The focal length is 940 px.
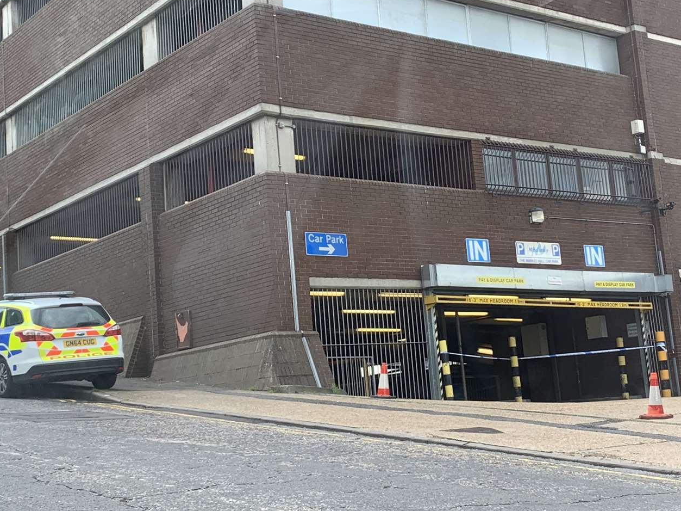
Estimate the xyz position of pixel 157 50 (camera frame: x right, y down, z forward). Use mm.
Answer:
(-4338, -4854, 22197)

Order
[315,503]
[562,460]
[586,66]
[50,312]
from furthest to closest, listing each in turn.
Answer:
[586,66] > [50,312] > [562,460] > [315,503]

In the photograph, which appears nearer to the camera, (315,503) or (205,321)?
(315,503)

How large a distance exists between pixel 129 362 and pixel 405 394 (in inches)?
267

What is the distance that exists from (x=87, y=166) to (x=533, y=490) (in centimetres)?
1920

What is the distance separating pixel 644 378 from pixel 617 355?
1.12 meters

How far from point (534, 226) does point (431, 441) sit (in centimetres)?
1260

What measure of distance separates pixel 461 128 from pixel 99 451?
1429cm

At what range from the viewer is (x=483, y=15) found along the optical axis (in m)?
23.2

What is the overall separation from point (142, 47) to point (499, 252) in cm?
995

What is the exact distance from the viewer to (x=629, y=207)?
24477mm

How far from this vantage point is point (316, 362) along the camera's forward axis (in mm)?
18086

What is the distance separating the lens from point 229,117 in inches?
768

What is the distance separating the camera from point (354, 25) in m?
20.4

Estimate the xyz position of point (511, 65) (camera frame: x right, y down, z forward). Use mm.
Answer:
(4226, -4696, 23105)

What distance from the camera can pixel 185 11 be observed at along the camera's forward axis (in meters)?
21.4

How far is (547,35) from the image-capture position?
24371mm

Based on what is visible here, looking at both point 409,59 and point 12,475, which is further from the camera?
point 409,59

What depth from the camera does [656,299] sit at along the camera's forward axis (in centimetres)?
2438

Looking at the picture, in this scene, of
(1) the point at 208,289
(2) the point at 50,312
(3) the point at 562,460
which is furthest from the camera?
(1) the point at 208,289

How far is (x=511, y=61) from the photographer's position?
23105mm

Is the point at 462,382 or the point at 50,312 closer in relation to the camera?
the point at 50,312

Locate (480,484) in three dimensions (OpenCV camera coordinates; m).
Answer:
(1.20, 1.96, 8.02)
